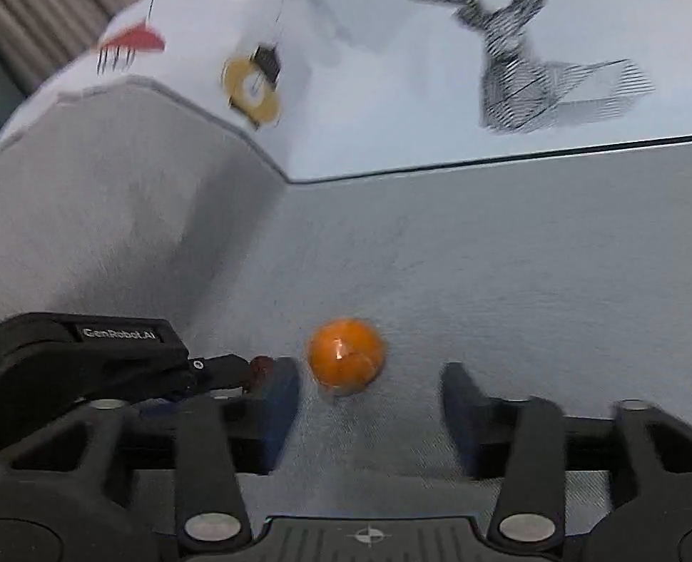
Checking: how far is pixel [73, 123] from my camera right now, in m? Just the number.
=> 0.325
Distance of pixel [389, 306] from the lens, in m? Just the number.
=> 0.306
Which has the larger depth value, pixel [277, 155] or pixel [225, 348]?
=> pixel [277, 155]
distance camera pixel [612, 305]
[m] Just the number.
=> 0.235
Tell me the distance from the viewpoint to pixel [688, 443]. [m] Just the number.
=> 0.072
